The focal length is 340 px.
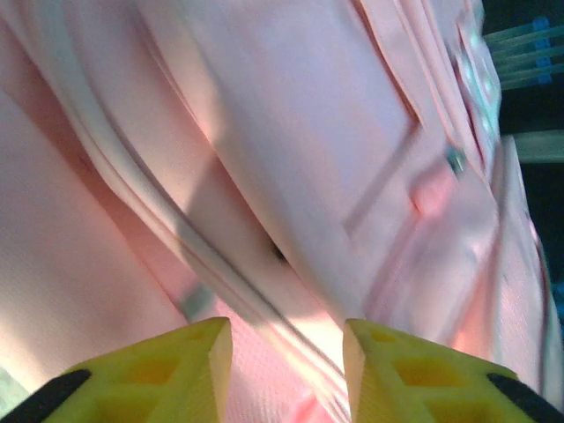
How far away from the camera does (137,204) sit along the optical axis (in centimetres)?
9.3

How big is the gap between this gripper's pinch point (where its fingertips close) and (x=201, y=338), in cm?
2.6

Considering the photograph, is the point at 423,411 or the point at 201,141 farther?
the point at 201,141

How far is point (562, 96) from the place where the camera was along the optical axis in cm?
57.6

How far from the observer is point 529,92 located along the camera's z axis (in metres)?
0.59

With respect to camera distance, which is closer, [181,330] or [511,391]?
[511,391]

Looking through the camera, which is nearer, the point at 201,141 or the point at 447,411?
the point at 447,411

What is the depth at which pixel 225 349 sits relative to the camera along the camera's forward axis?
0.09 meters

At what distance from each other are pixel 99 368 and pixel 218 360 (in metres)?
0.03

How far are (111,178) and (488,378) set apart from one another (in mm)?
95

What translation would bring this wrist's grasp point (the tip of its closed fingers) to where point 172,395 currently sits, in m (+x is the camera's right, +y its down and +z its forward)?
(-0.020, -0.003, -0.036)

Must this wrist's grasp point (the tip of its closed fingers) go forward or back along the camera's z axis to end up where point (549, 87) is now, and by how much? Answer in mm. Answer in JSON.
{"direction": "forward", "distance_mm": 473}

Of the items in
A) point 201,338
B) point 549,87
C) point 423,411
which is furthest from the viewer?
point 549,87

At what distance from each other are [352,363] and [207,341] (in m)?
0.04

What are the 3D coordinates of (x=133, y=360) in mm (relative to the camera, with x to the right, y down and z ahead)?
(-30, 30, 69)

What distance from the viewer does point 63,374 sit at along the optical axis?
0.205 ft

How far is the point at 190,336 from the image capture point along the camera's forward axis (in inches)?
3.10

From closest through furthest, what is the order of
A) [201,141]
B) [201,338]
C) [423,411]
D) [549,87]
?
[423,411], [201,338], [201,141], [549,87]

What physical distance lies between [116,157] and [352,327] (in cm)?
7.4

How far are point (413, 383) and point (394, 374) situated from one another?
12 mm

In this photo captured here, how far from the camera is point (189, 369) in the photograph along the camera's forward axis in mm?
64

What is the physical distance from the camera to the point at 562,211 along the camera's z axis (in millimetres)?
627

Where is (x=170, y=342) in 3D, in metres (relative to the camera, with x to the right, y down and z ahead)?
(-0.024, 0.029, 0.075)

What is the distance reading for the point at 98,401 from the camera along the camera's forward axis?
0.187 ft

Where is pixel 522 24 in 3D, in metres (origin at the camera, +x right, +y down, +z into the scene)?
(0.339, -0.264, 0.480)

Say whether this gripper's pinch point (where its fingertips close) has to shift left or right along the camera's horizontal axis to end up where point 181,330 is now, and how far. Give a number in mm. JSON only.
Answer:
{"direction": "left", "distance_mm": 25}
